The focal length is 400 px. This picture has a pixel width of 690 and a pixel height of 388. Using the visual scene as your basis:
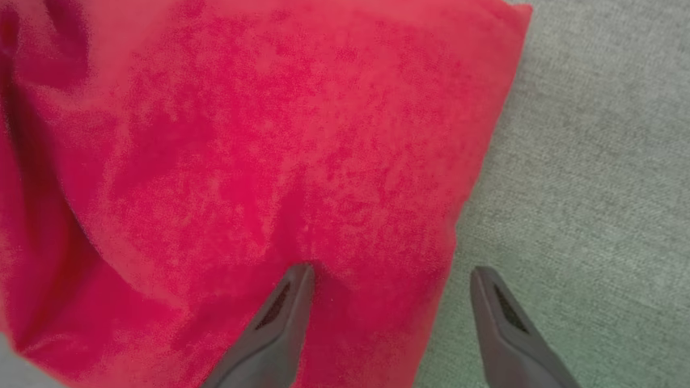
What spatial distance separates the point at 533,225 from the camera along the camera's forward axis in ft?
0.418

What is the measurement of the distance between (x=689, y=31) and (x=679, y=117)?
0.035 meters

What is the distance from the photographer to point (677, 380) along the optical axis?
0.356 feet

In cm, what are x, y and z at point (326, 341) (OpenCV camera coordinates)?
(-0.5, 4.2, 11.3)

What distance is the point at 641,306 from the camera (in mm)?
115

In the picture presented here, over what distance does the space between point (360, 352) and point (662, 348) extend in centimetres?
9.4

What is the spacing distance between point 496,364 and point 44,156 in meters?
0.140

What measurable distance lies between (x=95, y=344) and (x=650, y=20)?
218 millimetres

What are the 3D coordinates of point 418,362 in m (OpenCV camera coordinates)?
(0.022, 0.050, 0.115)

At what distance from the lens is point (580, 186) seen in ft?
0.415

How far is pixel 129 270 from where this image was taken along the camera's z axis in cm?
12.3

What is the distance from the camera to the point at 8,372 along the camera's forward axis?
0.556 feet

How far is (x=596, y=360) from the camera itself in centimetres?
11.5

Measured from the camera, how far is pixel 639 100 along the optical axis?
0.422 ft

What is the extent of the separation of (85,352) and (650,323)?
6.93 inches

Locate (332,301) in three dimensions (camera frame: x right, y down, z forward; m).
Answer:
(-0.003, 0.030, 0.112)

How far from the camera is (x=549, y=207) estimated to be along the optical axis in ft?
0.418

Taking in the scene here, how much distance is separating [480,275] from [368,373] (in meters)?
0.043
